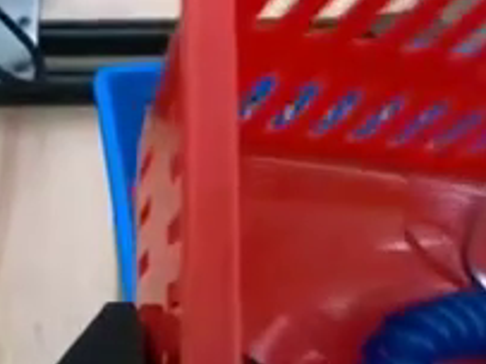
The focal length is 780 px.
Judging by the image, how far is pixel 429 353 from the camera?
132 mm

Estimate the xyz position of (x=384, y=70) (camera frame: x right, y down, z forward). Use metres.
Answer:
(0.019, -0.016, 0.118)

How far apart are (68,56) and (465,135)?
17.29 inches

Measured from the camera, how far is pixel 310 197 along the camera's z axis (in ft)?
0.448

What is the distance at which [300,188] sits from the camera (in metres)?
0.137

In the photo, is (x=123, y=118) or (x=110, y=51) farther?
(x=110, y=51)

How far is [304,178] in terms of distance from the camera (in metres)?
0.138

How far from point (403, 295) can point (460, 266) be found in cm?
1.2

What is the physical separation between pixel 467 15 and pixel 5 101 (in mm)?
450

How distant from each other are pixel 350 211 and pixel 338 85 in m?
0.027

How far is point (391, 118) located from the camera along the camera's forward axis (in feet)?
0.431

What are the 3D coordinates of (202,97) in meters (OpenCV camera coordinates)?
(-0.004, -0.007, 0.068)

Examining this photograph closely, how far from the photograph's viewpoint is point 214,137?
0.067 metres

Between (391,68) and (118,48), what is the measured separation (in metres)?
0.455

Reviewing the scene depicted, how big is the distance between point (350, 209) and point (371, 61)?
0.032 metres

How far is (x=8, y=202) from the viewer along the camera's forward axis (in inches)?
18.13

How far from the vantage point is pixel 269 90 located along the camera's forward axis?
120 millimetres

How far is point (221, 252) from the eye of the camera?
6.4 cm

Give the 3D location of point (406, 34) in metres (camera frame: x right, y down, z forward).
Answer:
(0.020, -0.019, 0.110)
